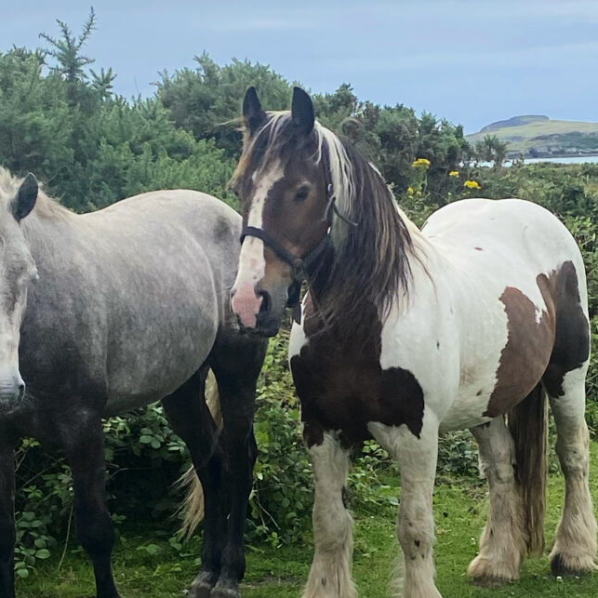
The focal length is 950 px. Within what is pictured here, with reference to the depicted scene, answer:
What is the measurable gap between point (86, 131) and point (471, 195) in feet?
18.0

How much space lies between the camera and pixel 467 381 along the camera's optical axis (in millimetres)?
4126

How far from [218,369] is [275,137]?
161 cm

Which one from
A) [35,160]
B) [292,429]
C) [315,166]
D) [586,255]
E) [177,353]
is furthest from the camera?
[586,255]

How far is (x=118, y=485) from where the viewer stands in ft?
18.2

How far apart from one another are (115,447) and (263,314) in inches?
96.1

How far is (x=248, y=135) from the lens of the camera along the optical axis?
3626 mm

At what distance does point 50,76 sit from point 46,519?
485cm

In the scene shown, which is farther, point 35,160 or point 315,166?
point 35,160

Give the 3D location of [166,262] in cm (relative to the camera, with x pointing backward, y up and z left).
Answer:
(-437, 17, 61)

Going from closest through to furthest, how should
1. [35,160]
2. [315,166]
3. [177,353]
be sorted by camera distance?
[315,166] → [177,353] → [35,160]

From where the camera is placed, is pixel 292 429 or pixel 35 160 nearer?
pixel 292 429

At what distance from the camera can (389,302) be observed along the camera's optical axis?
378 centimetres

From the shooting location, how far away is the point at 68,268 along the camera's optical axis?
3.71 meters

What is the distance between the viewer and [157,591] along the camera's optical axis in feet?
15.5

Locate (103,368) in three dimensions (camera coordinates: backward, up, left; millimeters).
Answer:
(-3738, -276, 774)

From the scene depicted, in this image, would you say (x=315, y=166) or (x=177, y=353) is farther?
(x=177, y=353)

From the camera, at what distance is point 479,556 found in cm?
480

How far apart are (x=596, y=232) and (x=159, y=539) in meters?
8.84

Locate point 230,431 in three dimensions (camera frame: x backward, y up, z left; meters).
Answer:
(-4.71, -0.66, 0.34)

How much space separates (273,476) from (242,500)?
710 millimetres

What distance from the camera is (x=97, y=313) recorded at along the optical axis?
12.3 ft

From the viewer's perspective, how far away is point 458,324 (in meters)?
4.05
